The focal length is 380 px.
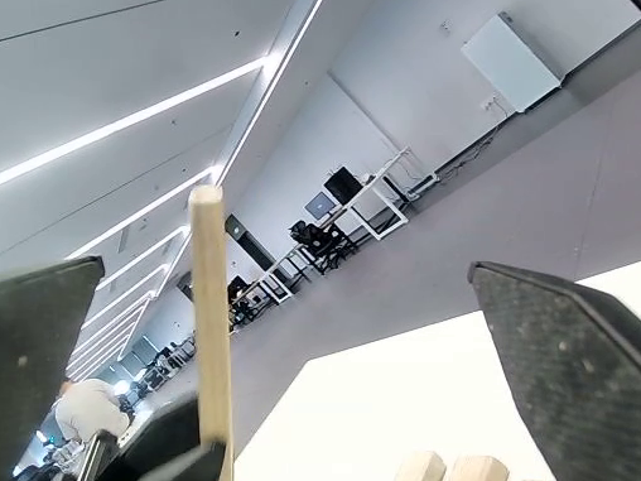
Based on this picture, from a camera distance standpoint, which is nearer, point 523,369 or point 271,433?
point 523,369

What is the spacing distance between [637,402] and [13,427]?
0.09 meters

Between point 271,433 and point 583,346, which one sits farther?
point 271,433

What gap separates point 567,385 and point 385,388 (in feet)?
1.69

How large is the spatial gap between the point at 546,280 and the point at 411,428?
41.3 cm

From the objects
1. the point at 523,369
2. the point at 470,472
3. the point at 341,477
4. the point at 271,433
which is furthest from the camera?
the point at 271,433

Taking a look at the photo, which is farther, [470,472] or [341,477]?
[341,477]

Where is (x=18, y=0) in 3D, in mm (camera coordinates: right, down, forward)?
(-1419, -1130, 1689)

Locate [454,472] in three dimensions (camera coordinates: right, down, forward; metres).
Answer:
(0.107, 0.186, 0.316)

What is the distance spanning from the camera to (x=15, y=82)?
200.0 cm

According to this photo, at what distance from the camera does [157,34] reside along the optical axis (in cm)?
254.9

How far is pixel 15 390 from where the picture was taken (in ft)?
0.20

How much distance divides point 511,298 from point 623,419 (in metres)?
0.03

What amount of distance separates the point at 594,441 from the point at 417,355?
1.726ft

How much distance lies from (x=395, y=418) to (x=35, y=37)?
2.48 metres

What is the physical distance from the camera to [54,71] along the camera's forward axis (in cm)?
213.5

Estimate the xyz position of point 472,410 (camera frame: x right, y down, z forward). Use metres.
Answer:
(0.147, 0.165, 0.384)

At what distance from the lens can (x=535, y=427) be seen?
0.07 m

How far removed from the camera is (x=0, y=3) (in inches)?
64.36

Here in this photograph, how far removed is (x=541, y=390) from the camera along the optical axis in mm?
70

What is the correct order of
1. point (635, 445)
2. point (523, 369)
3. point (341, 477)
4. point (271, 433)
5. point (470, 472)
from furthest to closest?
1. point (271, 433)
2. point (341, 477)
3. point (470, 472)
4. point (523, 369)
5. point (635, 445)

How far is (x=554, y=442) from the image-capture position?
0.07 m

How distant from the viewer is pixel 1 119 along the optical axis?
2.10 m
